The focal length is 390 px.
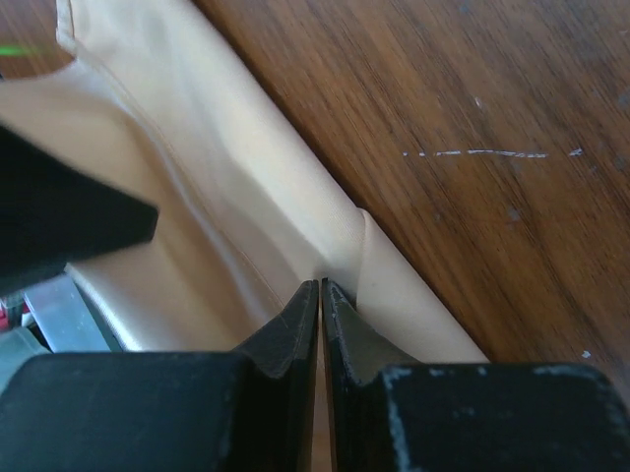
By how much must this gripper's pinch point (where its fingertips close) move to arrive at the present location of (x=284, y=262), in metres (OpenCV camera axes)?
(-0.014, -0.010, 0.007)

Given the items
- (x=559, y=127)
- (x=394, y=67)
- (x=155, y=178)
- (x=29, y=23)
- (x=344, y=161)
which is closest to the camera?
(x=559, y=127)

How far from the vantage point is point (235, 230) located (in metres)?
0.170

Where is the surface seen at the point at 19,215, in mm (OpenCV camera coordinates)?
(-84, -7, 106)

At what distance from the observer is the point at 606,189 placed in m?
0.084

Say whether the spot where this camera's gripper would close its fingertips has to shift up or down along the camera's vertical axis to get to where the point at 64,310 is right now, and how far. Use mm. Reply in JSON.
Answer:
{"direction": "down", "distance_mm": 75}

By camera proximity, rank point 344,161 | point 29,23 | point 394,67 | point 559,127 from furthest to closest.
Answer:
point 29,23 → point 344,161 → point 394,67 → point 559,127

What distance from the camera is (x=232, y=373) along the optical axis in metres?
0.033

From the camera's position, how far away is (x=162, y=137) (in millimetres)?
182

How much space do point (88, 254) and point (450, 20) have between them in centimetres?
11.9

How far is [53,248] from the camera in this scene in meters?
0.108

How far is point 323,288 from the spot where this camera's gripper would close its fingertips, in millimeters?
14

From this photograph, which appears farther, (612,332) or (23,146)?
(23,146)

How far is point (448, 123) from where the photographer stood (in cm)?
10.1

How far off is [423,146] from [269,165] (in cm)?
5.9

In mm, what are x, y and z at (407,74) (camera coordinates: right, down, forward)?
(23, -45, 104)

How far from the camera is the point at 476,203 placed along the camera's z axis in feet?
0.341

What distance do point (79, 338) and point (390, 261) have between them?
545mm

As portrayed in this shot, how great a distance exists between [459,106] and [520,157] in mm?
20

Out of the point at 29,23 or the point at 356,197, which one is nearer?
the point at 356,197

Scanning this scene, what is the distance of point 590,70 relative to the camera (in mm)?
78

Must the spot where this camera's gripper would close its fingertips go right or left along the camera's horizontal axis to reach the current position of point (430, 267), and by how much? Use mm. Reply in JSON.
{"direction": "right", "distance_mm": 35}

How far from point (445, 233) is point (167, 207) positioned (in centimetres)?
12.7

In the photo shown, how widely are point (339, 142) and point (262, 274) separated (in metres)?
0.070

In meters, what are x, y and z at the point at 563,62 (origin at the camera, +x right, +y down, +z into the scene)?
(0.051, -0.038, 0.081)

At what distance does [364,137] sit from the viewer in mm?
120

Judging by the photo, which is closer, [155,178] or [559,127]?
[559,127]
